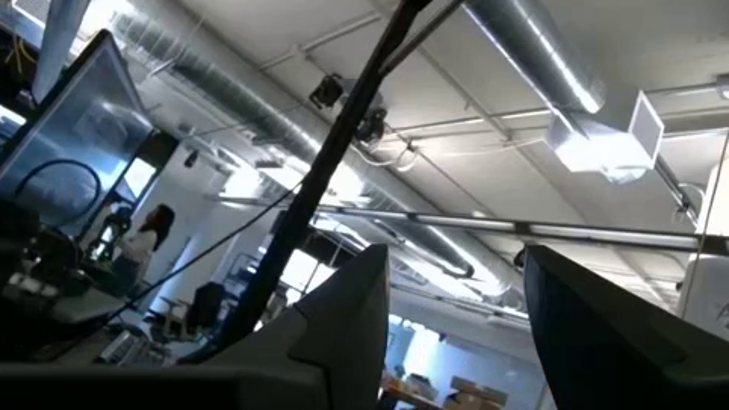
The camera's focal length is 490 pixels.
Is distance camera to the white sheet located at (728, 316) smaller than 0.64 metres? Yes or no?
no
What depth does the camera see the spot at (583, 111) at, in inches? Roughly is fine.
74 inches from the camera.
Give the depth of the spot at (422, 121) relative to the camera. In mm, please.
Looks like 3040 millimetres.
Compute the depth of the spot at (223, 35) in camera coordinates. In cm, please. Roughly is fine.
Looks like 328 centimetres.
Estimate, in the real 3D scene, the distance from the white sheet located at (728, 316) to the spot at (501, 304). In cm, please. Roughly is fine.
274 centimetres or so.
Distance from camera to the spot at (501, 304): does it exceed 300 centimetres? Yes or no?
yes
